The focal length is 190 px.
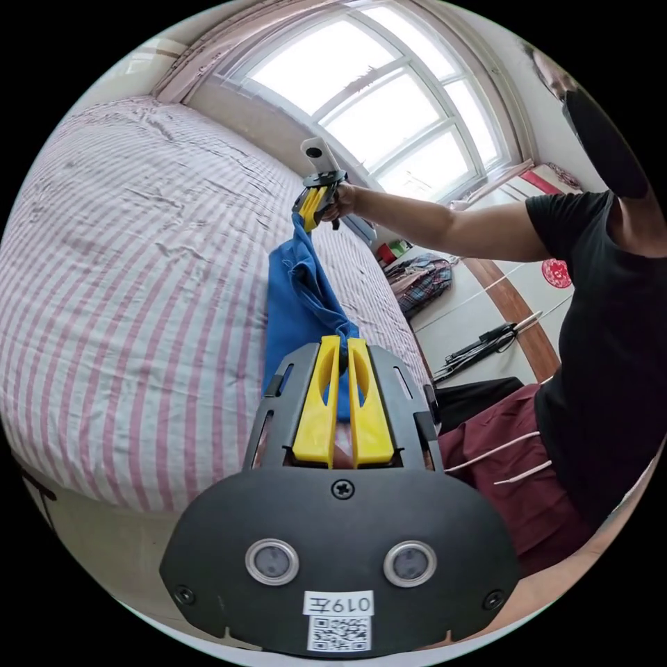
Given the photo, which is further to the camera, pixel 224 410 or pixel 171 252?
pixel 171 252

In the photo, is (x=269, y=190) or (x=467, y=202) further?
(x=467, y=202)

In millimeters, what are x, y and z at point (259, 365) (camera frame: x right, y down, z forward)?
(-141, 49, 339)

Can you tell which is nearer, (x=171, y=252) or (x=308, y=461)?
(x=308, y=461)

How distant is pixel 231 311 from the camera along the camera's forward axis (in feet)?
1.141

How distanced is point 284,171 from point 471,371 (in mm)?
2340

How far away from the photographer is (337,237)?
46.00 inches

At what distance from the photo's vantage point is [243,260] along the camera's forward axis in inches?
17.37

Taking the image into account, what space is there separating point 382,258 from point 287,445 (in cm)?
291.0

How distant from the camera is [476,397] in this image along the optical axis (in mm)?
1300

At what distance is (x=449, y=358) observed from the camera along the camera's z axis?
64.35 inches

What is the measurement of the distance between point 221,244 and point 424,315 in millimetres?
2020

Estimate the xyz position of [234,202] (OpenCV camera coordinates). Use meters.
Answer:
(-0.372, -0.495, 0.551)

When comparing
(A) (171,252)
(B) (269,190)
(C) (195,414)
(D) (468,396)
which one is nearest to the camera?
(C) (195,414)

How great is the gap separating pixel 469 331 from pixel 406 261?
103.7cm

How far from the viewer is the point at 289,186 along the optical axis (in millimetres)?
1069

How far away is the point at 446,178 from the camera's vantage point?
2.019 metres

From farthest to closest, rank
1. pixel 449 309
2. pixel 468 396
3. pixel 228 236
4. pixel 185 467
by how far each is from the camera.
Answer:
pixel 449 309 > pixel 468 396 > pixel 228 236 > pixel 185 467

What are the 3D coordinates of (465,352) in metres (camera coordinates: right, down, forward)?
(1.166, 0.126, 1.546)

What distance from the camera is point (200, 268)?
0.339m

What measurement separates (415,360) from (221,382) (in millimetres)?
935

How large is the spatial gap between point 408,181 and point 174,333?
3.045 metres

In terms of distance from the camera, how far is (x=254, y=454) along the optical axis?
6.1 centimetres
